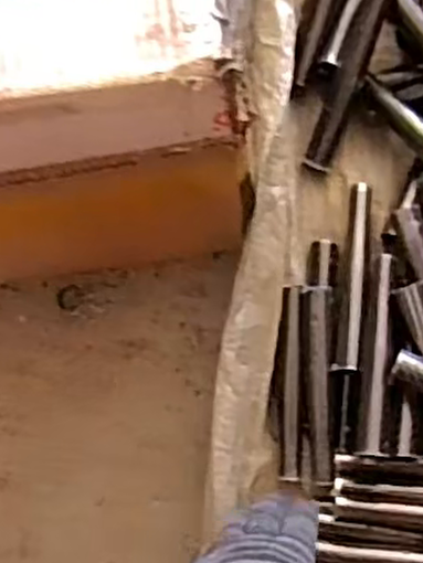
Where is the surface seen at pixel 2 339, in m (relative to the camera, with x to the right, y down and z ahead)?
(-0.166, 0.048, 0.660)

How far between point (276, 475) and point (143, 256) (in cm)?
21.3

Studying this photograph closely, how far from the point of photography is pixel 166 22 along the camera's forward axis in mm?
384

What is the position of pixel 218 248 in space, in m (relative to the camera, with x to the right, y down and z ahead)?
(0.006, -0.026, 0.678)

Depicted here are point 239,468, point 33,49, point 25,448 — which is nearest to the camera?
point 33,49

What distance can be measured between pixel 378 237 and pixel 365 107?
10.7cm

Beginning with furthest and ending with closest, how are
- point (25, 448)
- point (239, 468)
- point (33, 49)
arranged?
point (25, 448) → point (239, 468) → point (33, 49)

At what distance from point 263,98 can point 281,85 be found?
0.017m

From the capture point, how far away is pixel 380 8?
2.037 feet

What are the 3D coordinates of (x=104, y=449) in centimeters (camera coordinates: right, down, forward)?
(-8.5, 13.4, 64.0)

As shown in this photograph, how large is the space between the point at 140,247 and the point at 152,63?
1.021ft

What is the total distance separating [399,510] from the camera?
1.840ft

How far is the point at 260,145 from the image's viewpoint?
590 mm

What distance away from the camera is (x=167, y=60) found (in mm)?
381

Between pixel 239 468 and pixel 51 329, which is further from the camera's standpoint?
pixel 51 329

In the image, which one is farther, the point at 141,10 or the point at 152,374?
the point at 152,374

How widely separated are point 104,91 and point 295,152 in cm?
30.2

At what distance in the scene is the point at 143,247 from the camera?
68.1cm

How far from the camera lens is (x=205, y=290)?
2.147ft

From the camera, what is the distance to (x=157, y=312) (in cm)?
65.9

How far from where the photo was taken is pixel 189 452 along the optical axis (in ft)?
2.069

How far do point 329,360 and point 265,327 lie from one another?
0.055 m

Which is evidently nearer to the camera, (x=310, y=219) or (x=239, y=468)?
(x=239, y=468)
